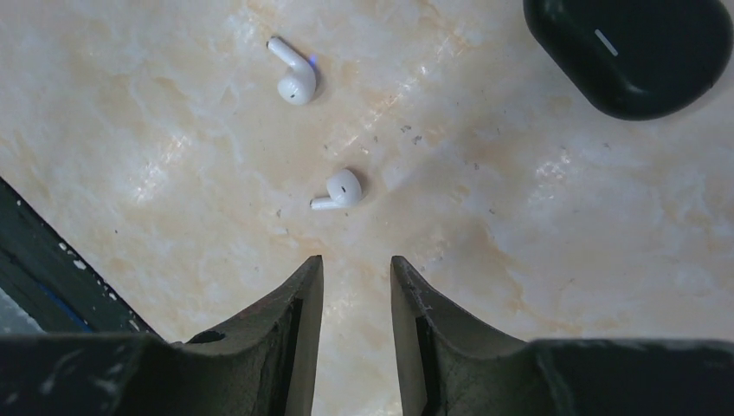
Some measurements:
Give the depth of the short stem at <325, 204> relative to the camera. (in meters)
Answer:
0.190
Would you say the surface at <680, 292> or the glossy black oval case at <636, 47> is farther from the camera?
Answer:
surface at <680, 292>
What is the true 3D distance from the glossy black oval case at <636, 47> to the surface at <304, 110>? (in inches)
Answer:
5.1
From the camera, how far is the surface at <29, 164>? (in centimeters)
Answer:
26.1
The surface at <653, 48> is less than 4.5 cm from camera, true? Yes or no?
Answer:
no
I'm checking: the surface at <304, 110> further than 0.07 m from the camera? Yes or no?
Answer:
yes
